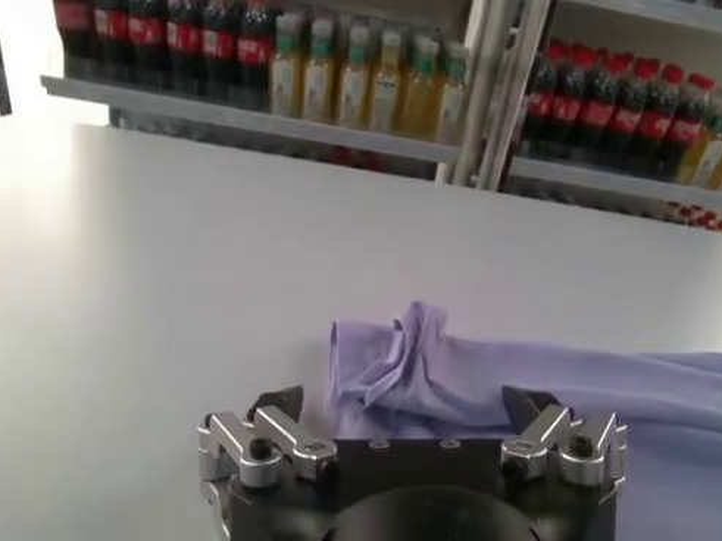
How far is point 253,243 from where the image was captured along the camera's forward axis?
0.395 metres

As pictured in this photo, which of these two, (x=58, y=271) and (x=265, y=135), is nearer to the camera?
(x=58, y=271)

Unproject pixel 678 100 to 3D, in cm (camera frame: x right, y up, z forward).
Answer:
(71.3, 38.1, 105.0)

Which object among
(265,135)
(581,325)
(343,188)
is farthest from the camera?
(265,135)

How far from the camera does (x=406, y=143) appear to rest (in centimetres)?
106.6

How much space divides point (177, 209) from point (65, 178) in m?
0.107

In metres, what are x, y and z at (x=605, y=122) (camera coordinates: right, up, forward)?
(0.554, 0.335, 1.071)

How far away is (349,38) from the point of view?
3.349 feet

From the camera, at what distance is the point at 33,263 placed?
1.062ft

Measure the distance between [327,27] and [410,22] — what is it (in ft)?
1.223

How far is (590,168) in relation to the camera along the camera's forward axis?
110.1 centimetres

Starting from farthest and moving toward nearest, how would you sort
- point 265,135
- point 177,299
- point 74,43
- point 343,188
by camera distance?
point 265,135, point 74,43, point 343,188, point 177,299

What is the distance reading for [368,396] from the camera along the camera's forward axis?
26.9 centimetres

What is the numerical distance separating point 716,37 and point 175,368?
1664mm

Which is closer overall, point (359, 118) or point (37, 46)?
point (359, 118)

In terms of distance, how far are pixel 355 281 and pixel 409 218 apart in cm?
14.1

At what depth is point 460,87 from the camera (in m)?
1.036

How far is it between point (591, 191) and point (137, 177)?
4.233ft

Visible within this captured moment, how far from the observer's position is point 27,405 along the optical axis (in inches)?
9.17

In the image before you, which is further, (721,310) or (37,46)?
(37,46)

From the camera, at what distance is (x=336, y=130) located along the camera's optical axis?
3.458ft

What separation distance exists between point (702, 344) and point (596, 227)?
21.0 cm

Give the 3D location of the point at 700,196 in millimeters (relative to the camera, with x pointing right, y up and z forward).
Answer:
(827, 181, 1135)
